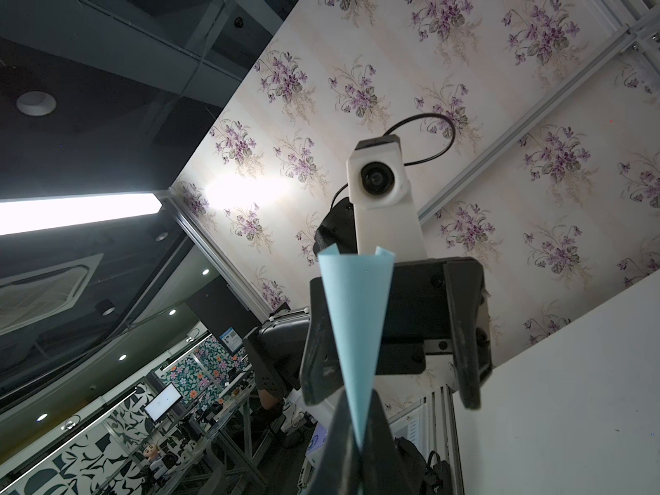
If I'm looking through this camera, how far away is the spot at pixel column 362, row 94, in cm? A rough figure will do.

Roughly 66 centimeters.

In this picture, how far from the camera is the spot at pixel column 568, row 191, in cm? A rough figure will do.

Roughly 57 centimeters.

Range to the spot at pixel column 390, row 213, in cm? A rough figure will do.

Roughly 19 centimeters.

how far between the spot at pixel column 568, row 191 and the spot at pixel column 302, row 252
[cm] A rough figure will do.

Roughly 66 centimeters.

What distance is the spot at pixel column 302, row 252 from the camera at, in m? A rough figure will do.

Roughly 0.80 meters.

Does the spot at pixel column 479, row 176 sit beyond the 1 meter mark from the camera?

No.

